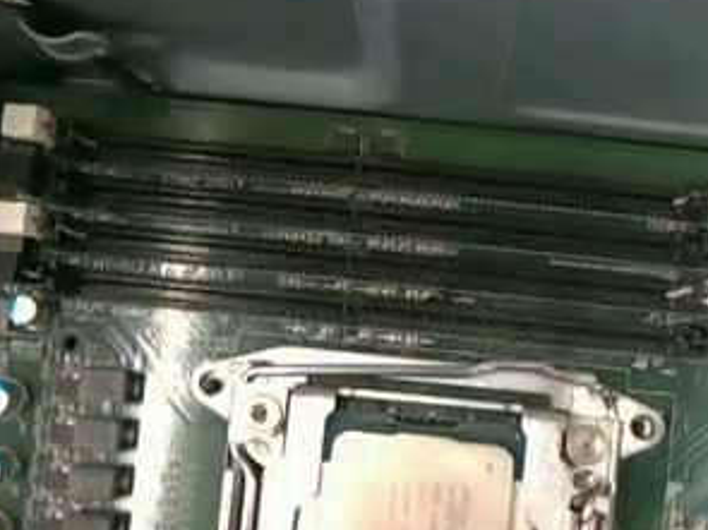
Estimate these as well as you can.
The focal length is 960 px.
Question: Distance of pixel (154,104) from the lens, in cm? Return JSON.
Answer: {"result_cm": 21.9}

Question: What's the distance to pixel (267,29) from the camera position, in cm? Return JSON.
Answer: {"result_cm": 18.9}

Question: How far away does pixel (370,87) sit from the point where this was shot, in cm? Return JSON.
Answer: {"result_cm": 20.8}

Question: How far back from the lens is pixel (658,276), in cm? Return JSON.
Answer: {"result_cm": 20.2}

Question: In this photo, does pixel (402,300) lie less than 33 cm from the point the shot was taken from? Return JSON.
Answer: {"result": true}

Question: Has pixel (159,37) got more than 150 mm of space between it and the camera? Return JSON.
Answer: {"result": true}

